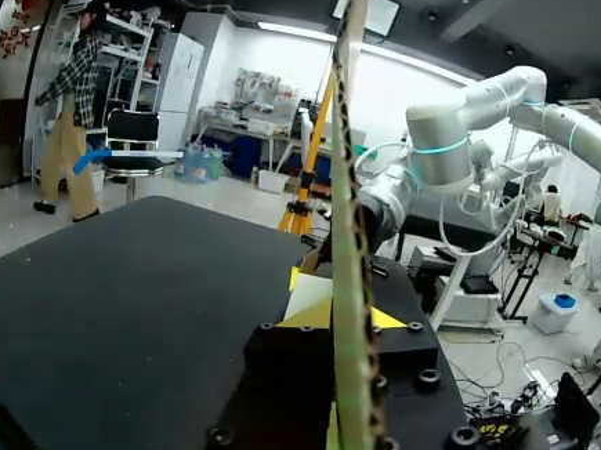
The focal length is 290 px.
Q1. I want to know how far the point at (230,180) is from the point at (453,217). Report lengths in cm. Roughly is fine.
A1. approximately 341 cm

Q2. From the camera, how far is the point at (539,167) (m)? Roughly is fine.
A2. approximately 1.05 m

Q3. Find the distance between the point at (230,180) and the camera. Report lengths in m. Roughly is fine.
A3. approximately 4.18 m

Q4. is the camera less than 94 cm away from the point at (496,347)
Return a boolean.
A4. false

